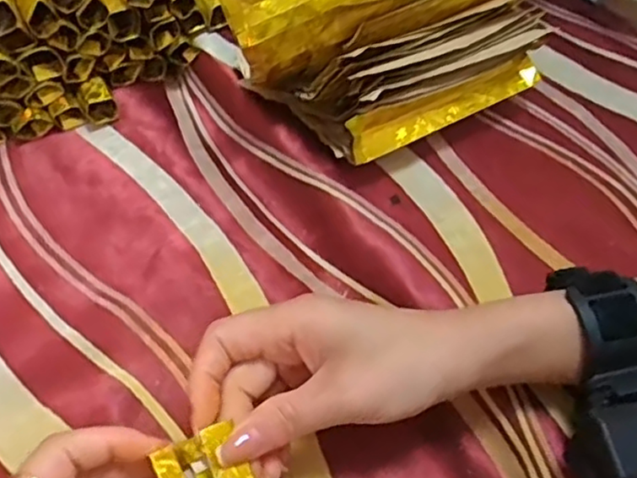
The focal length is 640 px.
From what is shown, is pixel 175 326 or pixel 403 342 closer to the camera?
pixel 403 342

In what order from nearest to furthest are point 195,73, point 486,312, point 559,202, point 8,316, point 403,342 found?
point 403,342 → point 486,312 → point 8,316 → point 559,202 → point 195,73

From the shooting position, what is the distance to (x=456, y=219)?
15.04 inches

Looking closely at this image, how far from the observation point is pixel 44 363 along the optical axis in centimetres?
33.5

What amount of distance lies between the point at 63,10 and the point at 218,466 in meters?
0.286

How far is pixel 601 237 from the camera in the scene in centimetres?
37.2

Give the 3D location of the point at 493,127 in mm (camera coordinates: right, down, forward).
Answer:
(119, -76, 428)

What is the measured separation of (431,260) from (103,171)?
0.210 m

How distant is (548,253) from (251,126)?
0.211 m

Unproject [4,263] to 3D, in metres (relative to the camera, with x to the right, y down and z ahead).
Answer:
(-0.174, 0.013, 0.370)

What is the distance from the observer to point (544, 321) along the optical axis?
0.942 ft

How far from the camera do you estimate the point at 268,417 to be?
27.0cm

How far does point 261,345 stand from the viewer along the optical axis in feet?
0.909

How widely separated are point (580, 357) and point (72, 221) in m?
0.286

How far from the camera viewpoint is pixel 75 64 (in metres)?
0.414

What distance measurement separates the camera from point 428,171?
1.330 ft

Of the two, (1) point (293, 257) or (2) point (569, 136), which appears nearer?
(1) point (293, 257)

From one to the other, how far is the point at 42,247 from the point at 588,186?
0.332 meters

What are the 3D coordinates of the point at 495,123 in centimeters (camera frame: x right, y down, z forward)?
(12.1, -7.9, 43.1)

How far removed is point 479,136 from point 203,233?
19.1 cm

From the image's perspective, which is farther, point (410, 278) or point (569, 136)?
point (569, 136)

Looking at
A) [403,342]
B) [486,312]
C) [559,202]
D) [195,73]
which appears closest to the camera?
[403,342]

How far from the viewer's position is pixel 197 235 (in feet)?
1.248
